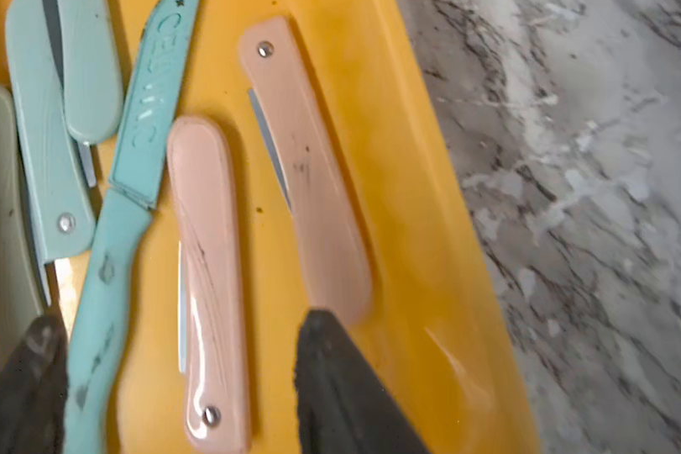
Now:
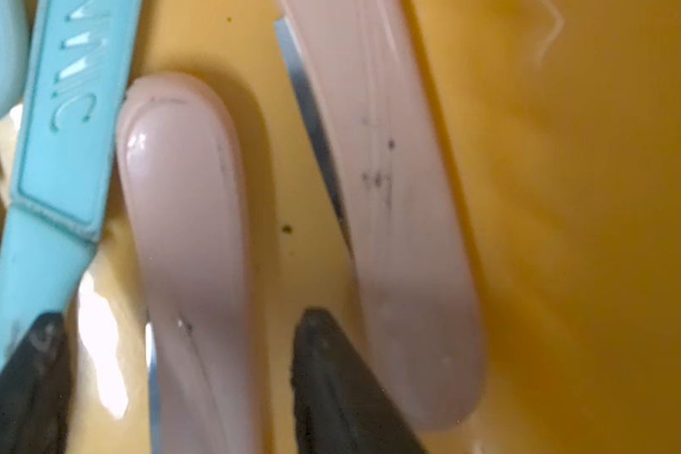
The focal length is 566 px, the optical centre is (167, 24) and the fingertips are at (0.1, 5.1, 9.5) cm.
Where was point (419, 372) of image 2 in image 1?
[330, 275]
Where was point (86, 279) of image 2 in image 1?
[147, 232]
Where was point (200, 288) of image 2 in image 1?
[208, 228]
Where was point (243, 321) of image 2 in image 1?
[232, 248]
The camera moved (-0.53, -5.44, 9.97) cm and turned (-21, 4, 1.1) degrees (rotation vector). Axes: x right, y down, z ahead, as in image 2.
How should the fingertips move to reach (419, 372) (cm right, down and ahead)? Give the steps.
Match in image 1: (330, 275)
Lens distortion: small
With the camera's turn undone = (330, 275) rotated by (21, -4, -1.1) degrees = (278, 48)
Parallax in y = 48 - 372 = -324 px
Pixels from centre = 48 - 24 = 24 px
Depth = (focal length × move down - pixels from centre × move ahead) / parallax = (566 × (-5.44) - 24 × 9.97) / (-324) = (-3079.04 - 239.28) / (-324) = -3318.32 / (-324) = 10.2 cm
Right of the camera ≈ 4.5 cm
Down from the camera ≈ 5.8 cm
From the fingertips = (right, down, depth) - fingertips = (4.5, 5.8, 10.2) - (0.1, 5.1, 9.5) = (4.4, 0.7, 0.7) cm
Is that point where the fingertips would close? maybe
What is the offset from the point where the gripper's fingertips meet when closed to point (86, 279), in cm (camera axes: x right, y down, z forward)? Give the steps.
Match in image 1: (147, 232)
Lens distortion: small
With the camera's turn undone = (147, 232) rotated by (21, -4, -1.1) degrees = (111, 17)
Parallax in y = 17 - 279 = -262 px
Pixels from centre = 17 - 24 = -7 px
Depth = (focal length × move down - pixels from centre × move ahead) / parallax = (566 × (-5.44) - (-7) × 9.97) / (-262) = (-3079.04 - (-69.79)) / (-262) = -3009.25 / (-262) = 11.5 cm
Right of the camera ≈ -1.7 cm
Down from the camera ≈ 4.8 cm
From the fingertips = (right, down, depth) - fingertips = (-1.7, 4.8, 11.5) - (0.1, 5.1, 9.5) = (-1.8, -0.3, 2.0) cm
Is that point where the fingertips would close? no
